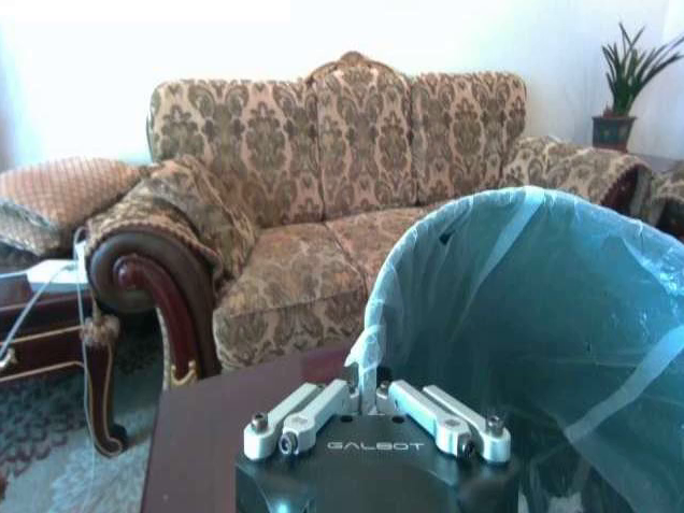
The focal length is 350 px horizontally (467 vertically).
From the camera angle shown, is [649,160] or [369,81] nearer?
[369,81]

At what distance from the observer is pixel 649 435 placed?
249 millimetres

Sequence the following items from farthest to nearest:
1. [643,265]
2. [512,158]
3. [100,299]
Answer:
[512,158]
[100,299]
[643,265]

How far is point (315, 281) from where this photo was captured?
124.7cm

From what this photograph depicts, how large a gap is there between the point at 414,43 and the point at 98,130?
1761 mm

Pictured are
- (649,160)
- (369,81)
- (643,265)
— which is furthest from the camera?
(649,160)

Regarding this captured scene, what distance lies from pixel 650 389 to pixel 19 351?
59.42 inches

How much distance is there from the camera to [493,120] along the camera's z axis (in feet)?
6.615

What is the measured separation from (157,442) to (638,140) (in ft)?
12.286

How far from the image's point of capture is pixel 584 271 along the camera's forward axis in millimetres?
250

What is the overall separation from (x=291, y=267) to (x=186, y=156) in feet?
2.110

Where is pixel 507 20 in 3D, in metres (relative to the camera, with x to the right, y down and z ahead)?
(1.080, -1.158, 2.275)

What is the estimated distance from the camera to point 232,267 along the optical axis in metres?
1.252

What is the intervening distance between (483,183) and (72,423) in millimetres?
2178

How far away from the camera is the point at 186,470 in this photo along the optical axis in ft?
1.923

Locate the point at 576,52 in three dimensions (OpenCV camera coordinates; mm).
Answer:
(1702, -1111, 2508)

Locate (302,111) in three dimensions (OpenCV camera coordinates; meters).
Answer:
(-0.195, -0.535, 1.722)

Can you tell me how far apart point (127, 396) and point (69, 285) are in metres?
0.579

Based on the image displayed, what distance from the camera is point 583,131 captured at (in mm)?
2709

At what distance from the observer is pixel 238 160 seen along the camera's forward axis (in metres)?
1.627

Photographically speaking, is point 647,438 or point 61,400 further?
point 61,400

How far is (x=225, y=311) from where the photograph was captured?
1153mm
